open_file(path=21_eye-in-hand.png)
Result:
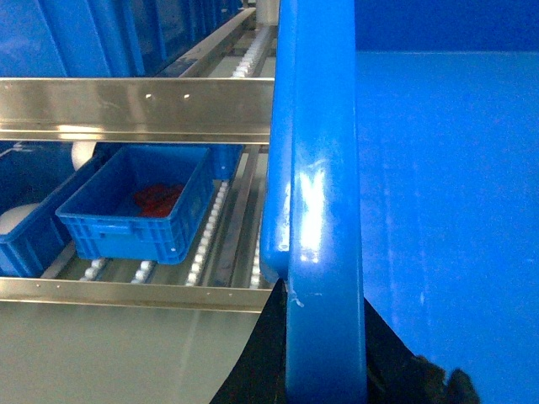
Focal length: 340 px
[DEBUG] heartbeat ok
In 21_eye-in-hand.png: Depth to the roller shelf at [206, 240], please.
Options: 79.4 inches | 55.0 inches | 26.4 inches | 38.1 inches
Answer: 38.1 inches
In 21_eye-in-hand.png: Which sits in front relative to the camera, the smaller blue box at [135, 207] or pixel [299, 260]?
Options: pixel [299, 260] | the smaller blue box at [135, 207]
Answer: pixel [299, 260]
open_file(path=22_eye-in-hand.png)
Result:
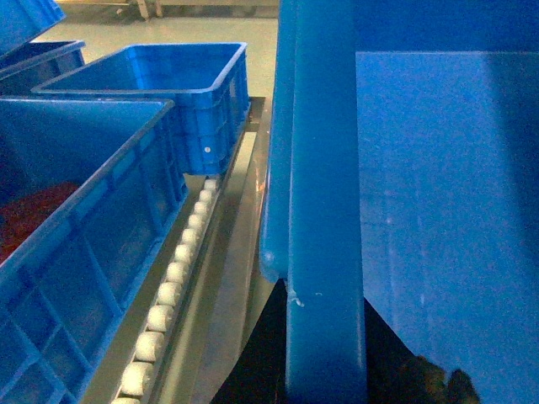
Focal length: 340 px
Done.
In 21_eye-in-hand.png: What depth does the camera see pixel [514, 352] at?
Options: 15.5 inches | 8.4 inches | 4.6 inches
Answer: 8.4 inches
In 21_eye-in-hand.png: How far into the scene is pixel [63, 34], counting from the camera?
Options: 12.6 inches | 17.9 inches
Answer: 17.9 inches
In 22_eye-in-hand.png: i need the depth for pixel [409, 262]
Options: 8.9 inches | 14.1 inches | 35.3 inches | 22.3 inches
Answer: 8.9 inches
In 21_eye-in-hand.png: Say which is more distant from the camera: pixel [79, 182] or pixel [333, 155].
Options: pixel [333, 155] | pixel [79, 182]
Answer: pixel [79, 182]
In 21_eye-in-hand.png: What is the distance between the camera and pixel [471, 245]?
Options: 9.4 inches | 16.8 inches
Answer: 9.4 inches
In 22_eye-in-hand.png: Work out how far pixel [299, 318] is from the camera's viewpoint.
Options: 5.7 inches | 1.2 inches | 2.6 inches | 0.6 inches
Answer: 2.6 inches
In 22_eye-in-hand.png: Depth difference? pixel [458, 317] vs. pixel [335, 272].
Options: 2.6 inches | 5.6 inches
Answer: 5.6 inches
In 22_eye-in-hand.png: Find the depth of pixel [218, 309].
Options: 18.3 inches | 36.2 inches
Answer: 18.3 inches
